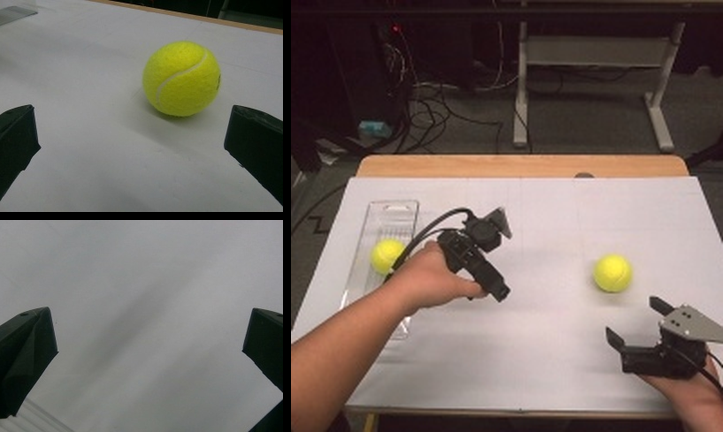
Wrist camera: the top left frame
The ball @ column 180, row 78 is approximately 0.060 m in width.
The distance between the lens and the ball @ column 180, row 78 is 0.143 m.
